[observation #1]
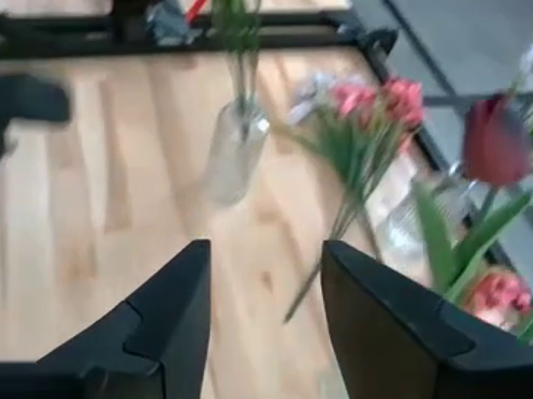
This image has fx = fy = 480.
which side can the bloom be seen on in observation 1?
right
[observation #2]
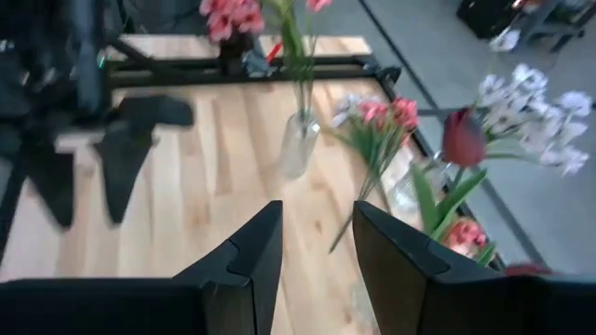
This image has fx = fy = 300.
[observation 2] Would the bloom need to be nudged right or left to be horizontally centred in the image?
left
